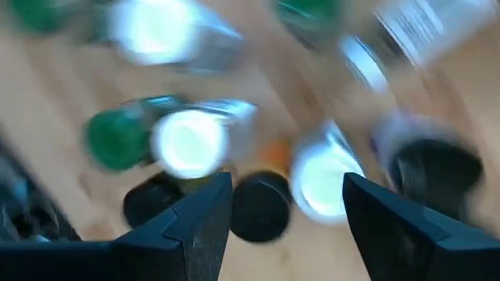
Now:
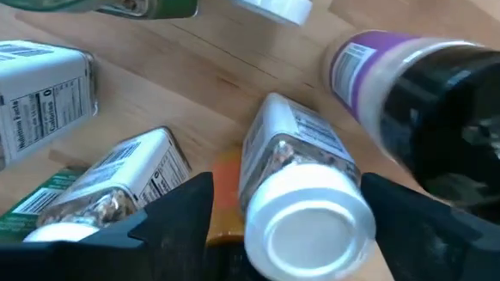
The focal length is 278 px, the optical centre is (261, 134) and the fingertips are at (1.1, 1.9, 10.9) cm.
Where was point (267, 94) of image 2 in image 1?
[326, 119]
